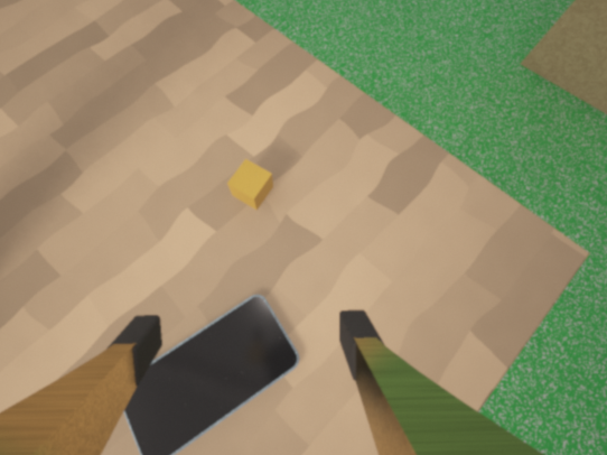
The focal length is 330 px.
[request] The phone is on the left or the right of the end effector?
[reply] Left.
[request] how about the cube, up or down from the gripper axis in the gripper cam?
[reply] Up.
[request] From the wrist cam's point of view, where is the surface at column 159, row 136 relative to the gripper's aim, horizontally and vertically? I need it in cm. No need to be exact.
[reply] Left by 13 centimetres, up by 8 centimetres.
